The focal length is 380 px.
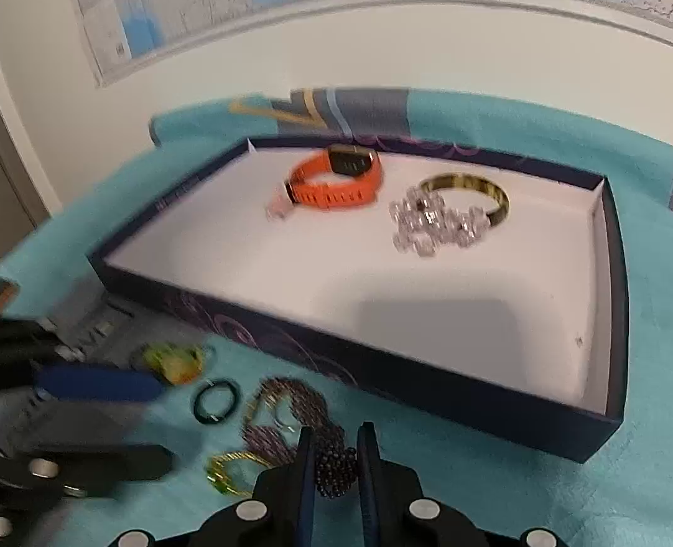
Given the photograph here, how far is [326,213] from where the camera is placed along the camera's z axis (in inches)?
9.96

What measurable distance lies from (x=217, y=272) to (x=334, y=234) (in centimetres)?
7.4

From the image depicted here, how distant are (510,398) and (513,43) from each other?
30.9 cm

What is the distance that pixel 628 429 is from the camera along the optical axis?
0.107 metres

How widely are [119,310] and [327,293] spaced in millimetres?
138

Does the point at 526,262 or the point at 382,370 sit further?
the point at 526,262

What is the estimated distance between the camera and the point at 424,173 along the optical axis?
26.6cm

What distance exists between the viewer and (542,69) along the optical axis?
0.864ft

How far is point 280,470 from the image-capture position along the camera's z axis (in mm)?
89

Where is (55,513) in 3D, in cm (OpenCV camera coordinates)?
(-13.2, 10.2, 11.3)

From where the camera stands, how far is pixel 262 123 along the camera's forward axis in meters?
0.445

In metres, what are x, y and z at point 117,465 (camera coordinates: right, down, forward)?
(-0.076, 0.062, 0.102)

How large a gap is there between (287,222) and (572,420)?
205mm

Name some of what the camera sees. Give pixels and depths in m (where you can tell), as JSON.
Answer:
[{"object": "box", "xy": [456, 387], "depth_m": 0.113}, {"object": "purple necklace", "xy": [332, 468]}]

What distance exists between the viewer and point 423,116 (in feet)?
1.100

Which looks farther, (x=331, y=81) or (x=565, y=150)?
(x=331, y=81)

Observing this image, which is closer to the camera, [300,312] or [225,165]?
[300,312]

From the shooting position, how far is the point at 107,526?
110mm
